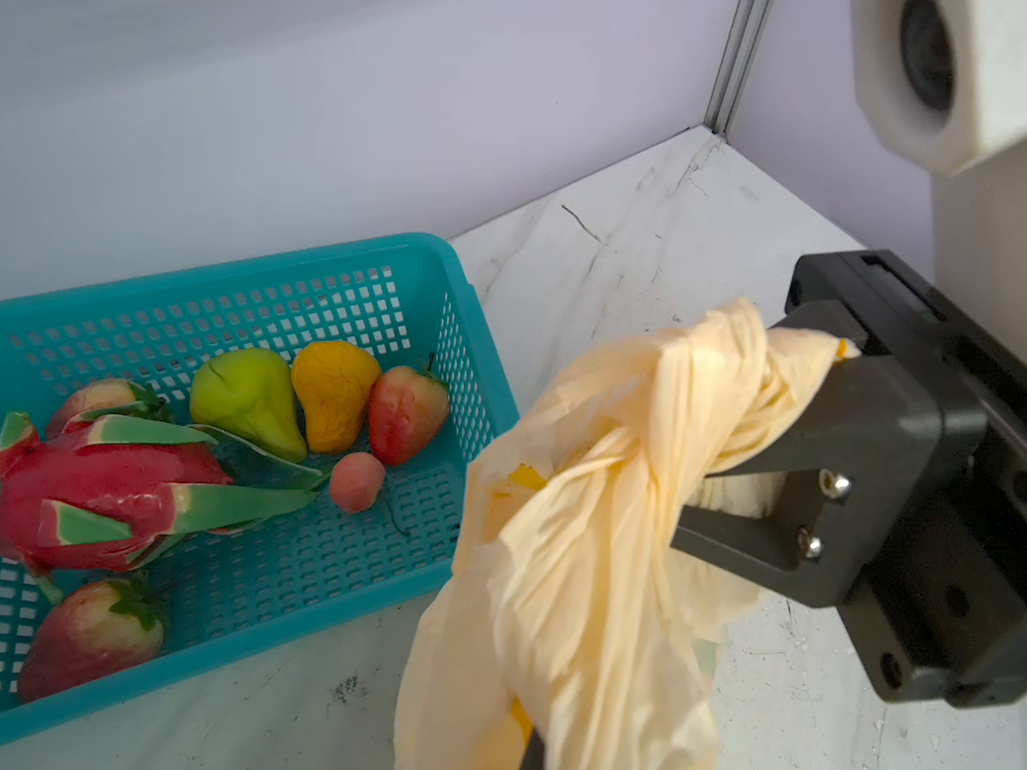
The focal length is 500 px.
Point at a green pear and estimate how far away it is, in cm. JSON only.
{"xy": [243, 399], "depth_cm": 36.2}
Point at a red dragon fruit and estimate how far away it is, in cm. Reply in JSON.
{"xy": [105, 492], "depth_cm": 29.6}
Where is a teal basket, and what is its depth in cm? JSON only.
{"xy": [264, 585], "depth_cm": 35.8}
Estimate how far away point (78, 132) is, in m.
0.321
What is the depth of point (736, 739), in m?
0.348
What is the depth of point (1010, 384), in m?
0.102
